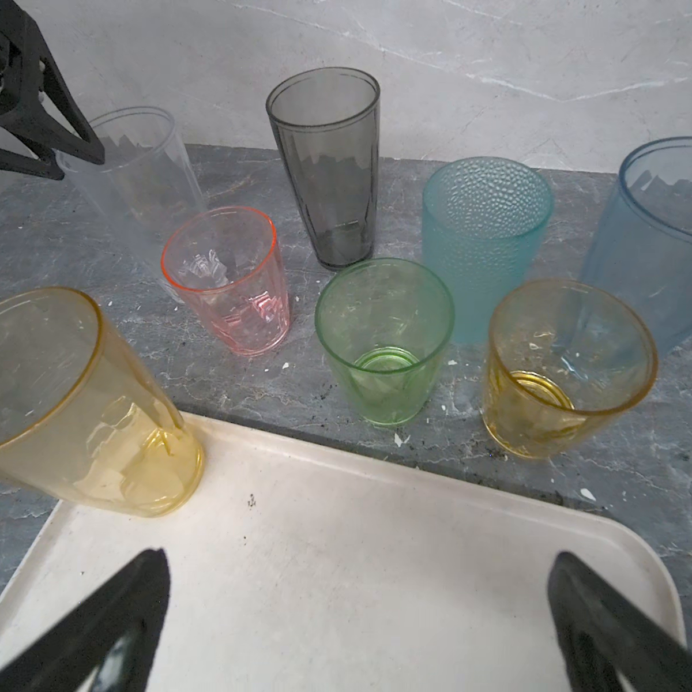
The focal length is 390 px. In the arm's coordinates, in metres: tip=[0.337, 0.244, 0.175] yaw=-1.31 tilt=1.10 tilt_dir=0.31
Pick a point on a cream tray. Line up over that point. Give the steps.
Cream tray: at (368, 570)
Spot straight below the gripper: (388, 619)
Offset right in the image ≈ -0.011 m
Offset up in the image ≈ 0.024 m
Image right, in the arm's axes = (cos(yaw), sin(yaw)) = (cos(-1.31), sin(-1.31)) = (0.258, -0.966)
Image up, in the arm's axes = (-sin(yaw), cos(yaw)) = (0.966, 0.258)
Move = offset right * image right + offset up * image up = -0.011 * (0.258, -0.966) + 0.024 * (0.966, 0.258) = (0.020, 0.017) m
New position = tip + move = (0.337, 0.244) + (0.020, 0.017) = (0.357, 0.261) m
Length of the move = sqrt(0.020^2 + 0.017^2) = 0.026 m
Lined up before the move (within 0.02 m)? 0.026 >= 0.02, so no
